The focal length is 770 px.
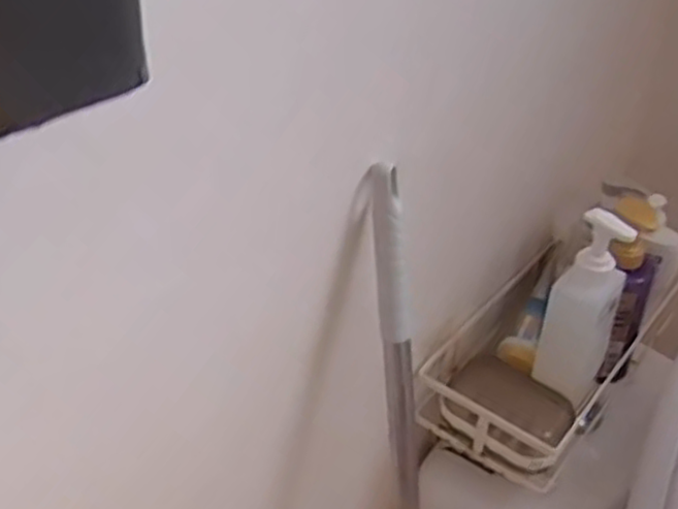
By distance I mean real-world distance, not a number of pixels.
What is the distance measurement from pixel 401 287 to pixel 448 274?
0.344 metres

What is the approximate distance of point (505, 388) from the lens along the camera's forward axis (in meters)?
0.779

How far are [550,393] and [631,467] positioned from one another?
16.7 cm

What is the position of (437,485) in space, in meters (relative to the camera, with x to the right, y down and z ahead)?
(0.104, 0.239, 0.802)

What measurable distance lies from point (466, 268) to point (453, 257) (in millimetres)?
21

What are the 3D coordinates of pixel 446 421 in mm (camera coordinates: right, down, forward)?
(107, 164, 756)

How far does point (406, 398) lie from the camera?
58.9 cm

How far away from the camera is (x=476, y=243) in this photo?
0.857m

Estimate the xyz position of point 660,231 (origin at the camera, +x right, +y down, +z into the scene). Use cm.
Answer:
(35.9, -2.6, 84.0)

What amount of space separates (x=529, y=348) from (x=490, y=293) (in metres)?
0.099

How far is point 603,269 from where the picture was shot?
2.285 feet

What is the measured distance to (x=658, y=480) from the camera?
824mm

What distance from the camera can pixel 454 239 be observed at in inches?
35.17

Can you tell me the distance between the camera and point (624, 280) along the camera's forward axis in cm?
72.6

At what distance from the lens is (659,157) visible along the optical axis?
76.7cm

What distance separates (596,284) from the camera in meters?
0.701

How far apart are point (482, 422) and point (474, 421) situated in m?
0.010
